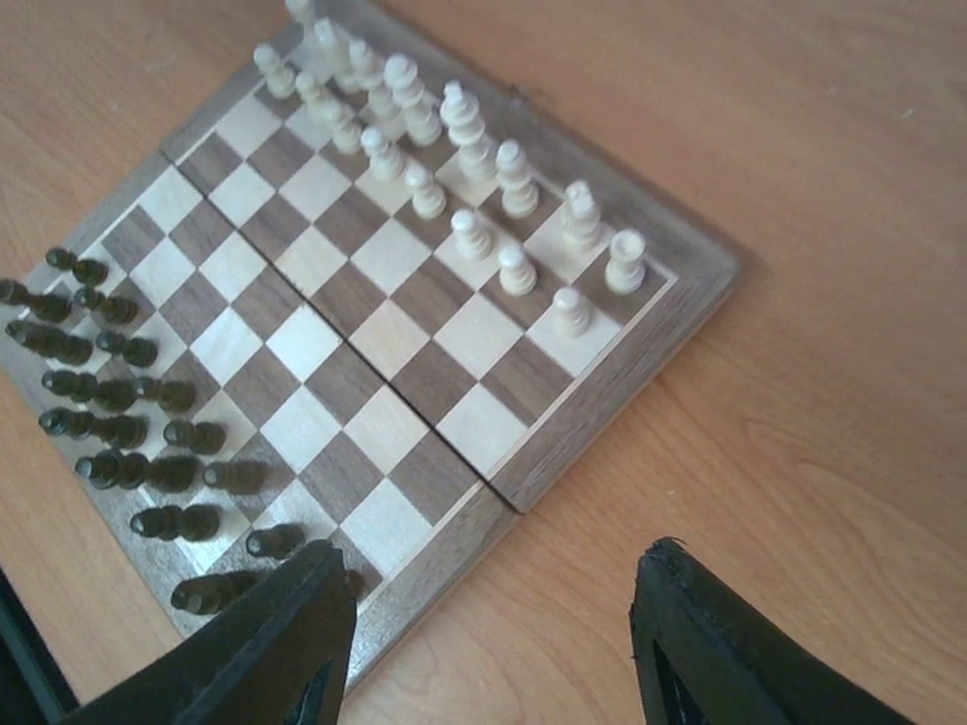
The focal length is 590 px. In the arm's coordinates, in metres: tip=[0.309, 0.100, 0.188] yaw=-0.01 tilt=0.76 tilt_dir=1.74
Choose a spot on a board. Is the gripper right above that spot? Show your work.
Board: pixel (411, 401)
Spot straight below the gripper: (558, 553)
Gap right in the image ≈ -0.063 m
Gap up in the image ≈ 0.064 m
Image right, in the arm's axes = (cos(yaw), sin(yaw)) = (cos(-0.01), sin(-0.01)) = (1.000, -0.010)
Image up, in the arm's axes = (-sin(yaw), cos(yaw)) = (0.010, 1.000)
Move = gap right * image right + gap up * image up = -0.063 * (1.000, -0.010) + 0.064 * (0.010, 1.000) = (-0.062, 0.065) m
New position = tip + move = (0.309, 0.100) + (-0.062, 0.065) = (0.247, 0.165) m
Distance to move = sqrt((-0.062)^2 + 0.065^2) = 0.090 m
Lined up (within 0.02 m)? 0.090 >= 0.02, so no
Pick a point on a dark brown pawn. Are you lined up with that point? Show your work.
Dark brown pawn: pixel (200, 437)
Spot straight below the gripper: (558, 553)
Gap right in the image ≈ -0.159 m
Gap up in the image ≈ 0.047 m
Image right, in the arm's axes = (cos(yaw), sin(yaw)) = (cos(-0.01), sin(-0.01)) = (1.000, -0.010)
Image up, in the arm's axes = (-sin(yaw), cos(yaw)) = (0.010, 1.000)
Move = gap right * image right + gap up * image up = -0.159 * (1.000, -0.010) + 0.047 * (0.010, 1.000) = (-0.159, 0.049) m
New position = tip + move = (0.309, 0.100) + (-0.159, 0.049) = (0.150, 0.149) m
Distance to move = sqrt((-0.159)^2 + 0.049^2) = 0.166 m
Lined up (within 0.02 m)? 0.166 >= 0.02, so no
